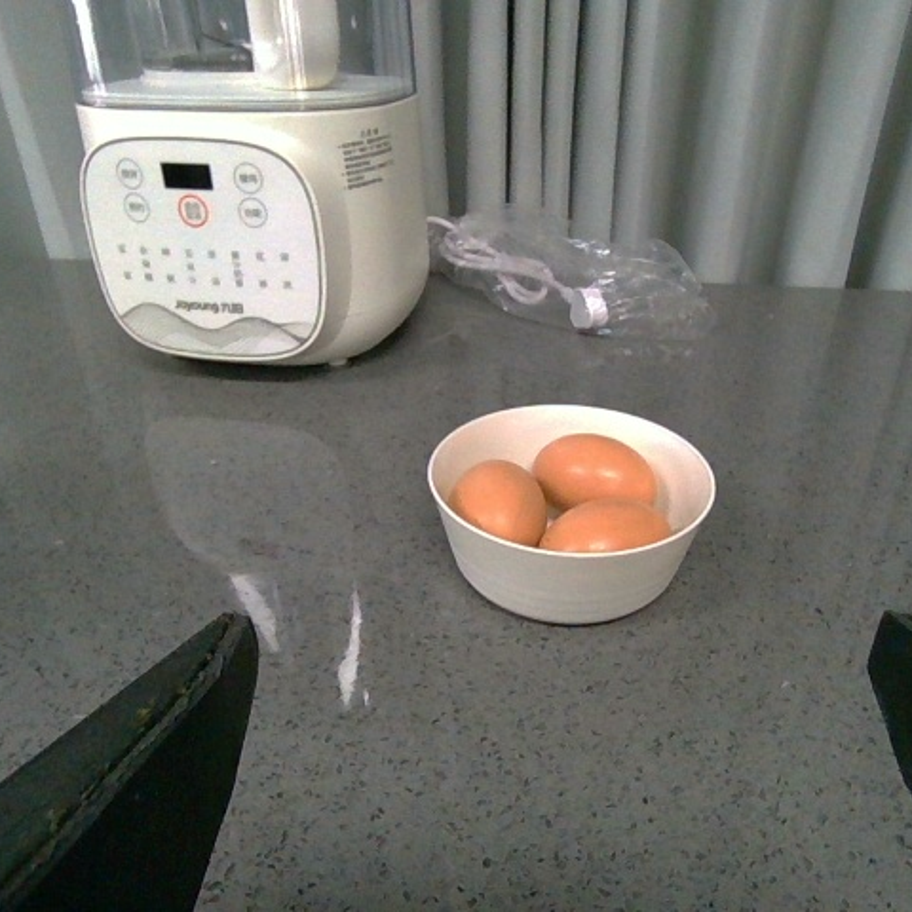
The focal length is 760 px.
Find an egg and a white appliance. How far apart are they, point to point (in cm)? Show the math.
Egg: at (496, 498), depth ~ 30.9 cm
White appliance: at (251, 170), depth ~ 42.1 cm
Offset in the image plane ~ 22.5 cm
Depth offset = 42.1 - 30.9 = 11.2 cm
Distance = sqrt(offset in the image plane**2 + depth offset**2) = sqrt(22.5**2 + 11.2**2) = 25.1 cm
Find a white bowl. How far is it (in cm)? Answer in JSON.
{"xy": [555, 588], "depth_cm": 28.2}
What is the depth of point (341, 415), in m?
0.46
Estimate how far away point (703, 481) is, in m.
0.32
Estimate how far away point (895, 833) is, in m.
0.23
